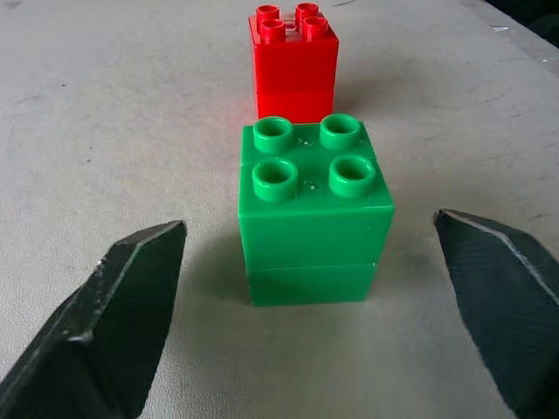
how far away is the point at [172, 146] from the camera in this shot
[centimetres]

15.0 centimetres

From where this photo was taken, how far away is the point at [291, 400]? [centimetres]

8.3 centimetres

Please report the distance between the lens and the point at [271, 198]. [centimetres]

7.4 centimetres

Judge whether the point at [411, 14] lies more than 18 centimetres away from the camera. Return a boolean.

true

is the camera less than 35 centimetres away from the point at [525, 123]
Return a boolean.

true

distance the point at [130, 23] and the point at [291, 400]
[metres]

0.266 metres

